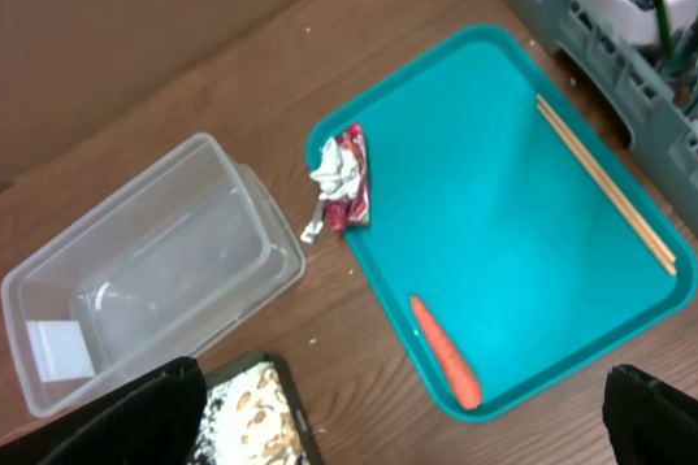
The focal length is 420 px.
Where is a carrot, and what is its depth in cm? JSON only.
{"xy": [463, 381], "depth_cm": 42.2}
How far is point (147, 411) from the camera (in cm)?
7.5
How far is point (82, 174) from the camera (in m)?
0.651
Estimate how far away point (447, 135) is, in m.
0.524
